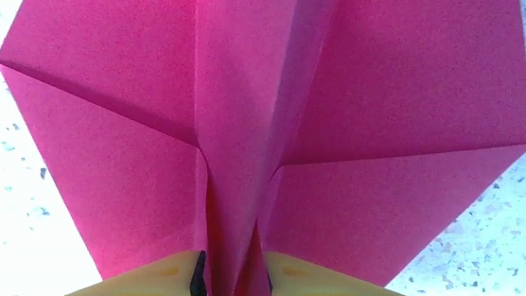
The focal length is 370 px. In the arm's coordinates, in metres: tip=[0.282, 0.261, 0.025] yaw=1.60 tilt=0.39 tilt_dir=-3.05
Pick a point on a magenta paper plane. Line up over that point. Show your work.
Magenta paper plane: at (251, 43)
Going straight down, the gripper lands at: (230, 269)
Gap right in the image ≈ 0.006 m
Gap up in the image ≈ 0.056 m
Image right, in the arm's axes = (cos(yaw), sin(yaw)) = (cos(1.60), sin(1.60)) = (-0.029, 1.000)
Image up, in the arm's axes = (-sin(yaw), cos(yaw)) = (-1.000, -0.029)
Move = gap right × image right + gap up × image up = 0.006 × (-0.029, 1.000) + 0.056 × (-1.000, -0.029) = (-0.056, 0.004) m
Goal = tip + move = (0.282, 0.261) + (-0.056, 0.004) = (0.226, 0.265) m
Distance to move = √((-0.056)² + 0.004²) = 0.056 m
Lined up before the move (within 0.02 m)? 0.056 ≥ 0.02, so no
